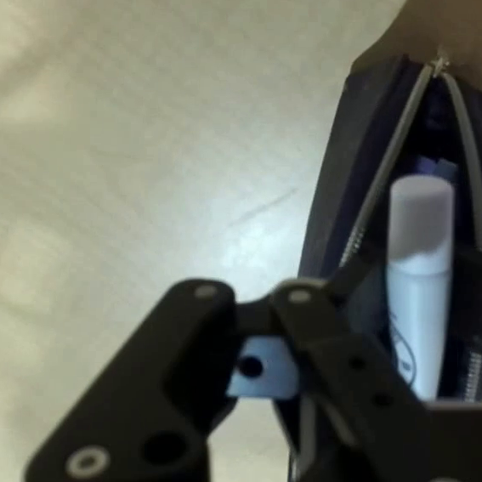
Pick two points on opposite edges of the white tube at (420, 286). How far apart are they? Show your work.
Real size ≈ 1.6 cm
Endpoints: (386, 285), (451, 288)
Size in pixels = sqrt((451 - 386)^2 + (288 - 285)^2) = 65 px
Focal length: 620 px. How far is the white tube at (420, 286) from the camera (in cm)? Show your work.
Depth = focal length * real size / size in pixels = 620 * 1.6 / 65 = 15.3 cm
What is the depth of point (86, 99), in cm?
28.5
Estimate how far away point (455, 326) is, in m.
0.160
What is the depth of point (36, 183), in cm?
30.8
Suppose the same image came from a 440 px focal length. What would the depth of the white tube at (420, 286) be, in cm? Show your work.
Depth = focal length * real size / size in pixels = 440 * 1.6 / 65 = 10.8 cm
